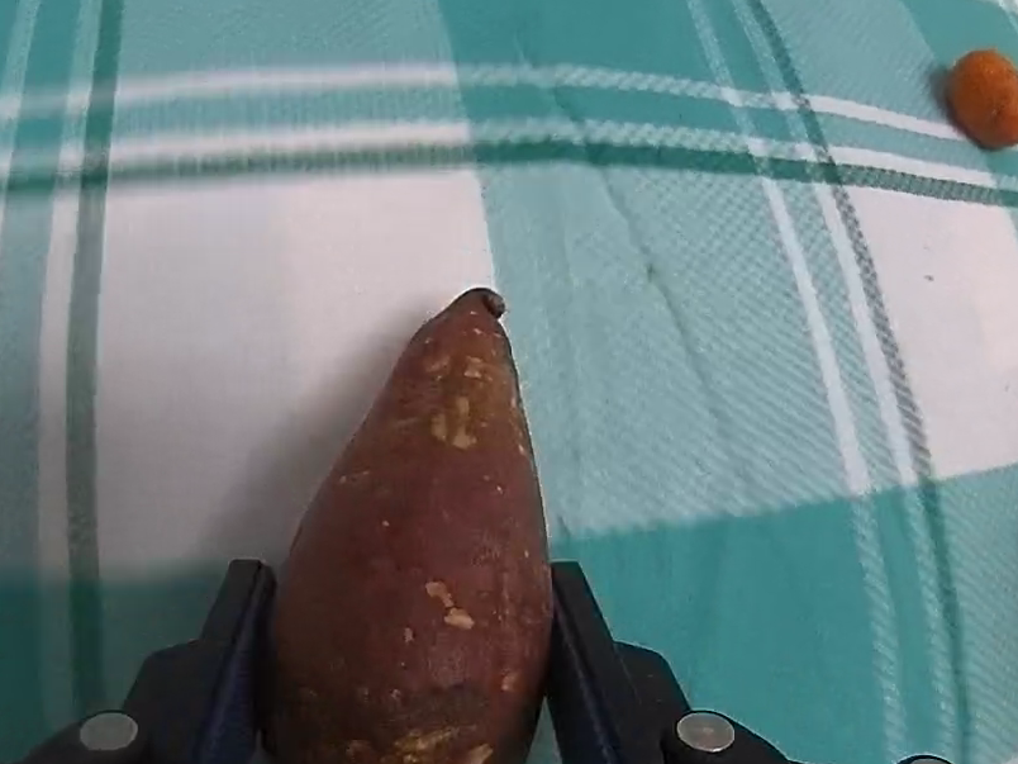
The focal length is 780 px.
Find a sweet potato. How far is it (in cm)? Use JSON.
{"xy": [413, 593], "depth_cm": 9.2}
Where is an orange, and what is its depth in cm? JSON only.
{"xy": [990, 101], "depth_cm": 17.5}
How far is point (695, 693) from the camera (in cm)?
12.7
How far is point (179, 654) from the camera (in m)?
0.094
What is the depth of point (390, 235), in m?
0.152
